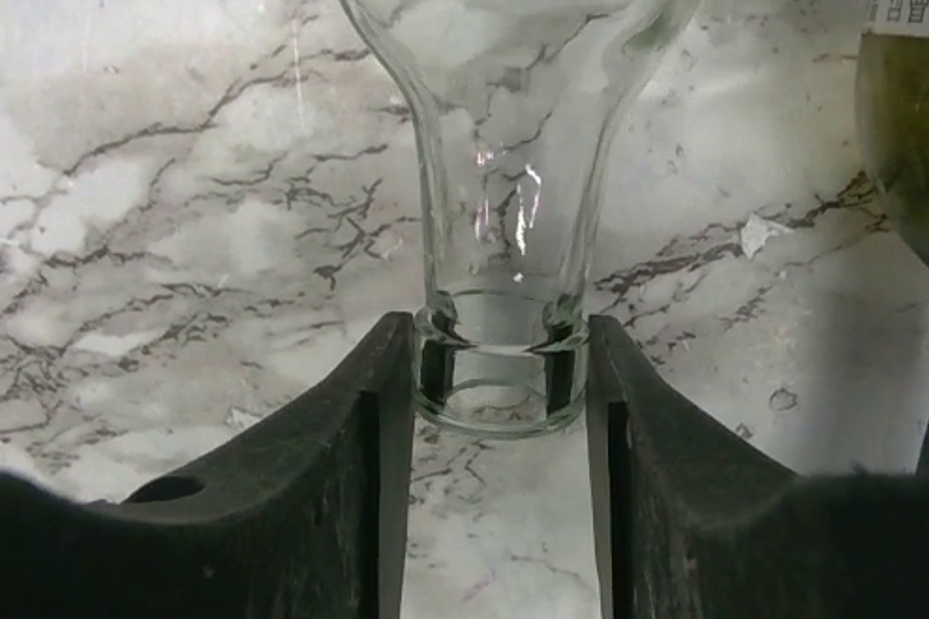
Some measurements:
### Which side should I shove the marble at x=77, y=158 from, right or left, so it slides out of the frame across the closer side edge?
right

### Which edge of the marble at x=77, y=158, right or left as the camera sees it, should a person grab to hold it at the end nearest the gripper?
right

